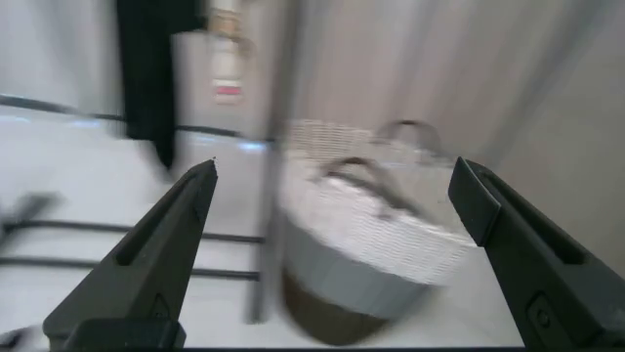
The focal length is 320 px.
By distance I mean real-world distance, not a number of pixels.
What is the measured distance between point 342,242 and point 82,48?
1.478 m

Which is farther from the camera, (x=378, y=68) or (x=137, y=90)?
(x=378, y=68)

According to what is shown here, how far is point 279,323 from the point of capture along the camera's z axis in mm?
826

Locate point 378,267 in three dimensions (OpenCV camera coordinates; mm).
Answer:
(135, 179, 619)

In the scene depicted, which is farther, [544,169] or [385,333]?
[544,169]

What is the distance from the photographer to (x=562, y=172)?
3.509ft

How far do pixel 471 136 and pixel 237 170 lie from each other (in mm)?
1193

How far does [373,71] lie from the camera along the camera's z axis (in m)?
1.437

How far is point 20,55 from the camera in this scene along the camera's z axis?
4.648 feet

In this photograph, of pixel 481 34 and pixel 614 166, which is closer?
pixel 614 166

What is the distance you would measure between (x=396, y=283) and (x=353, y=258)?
0.332 ft

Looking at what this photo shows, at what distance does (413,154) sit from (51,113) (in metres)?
1.632

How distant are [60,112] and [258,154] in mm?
957

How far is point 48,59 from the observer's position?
4.638 feet

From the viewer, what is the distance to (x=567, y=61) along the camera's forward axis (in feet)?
4.430

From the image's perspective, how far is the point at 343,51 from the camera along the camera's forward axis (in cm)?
138.1

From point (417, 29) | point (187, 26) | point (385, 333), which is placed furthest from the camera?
point (417, 29)

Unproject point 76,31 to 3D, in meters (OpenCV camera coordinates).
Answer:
(-1.001, -0.622, 1.337)

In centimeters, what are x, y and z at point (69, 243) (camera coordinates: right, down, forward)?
(-69.8, 19.6, 90.7)

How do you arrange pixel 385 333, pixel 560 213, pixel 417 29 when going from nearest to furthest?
pixel 385 333, pixel 560 213, pixel 417 29

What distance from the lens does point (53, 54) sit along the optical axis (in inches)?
54.37

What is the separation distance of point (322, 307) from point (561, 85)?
3.846 ft

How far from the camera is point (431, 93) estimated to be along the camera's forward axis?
1.468 metres
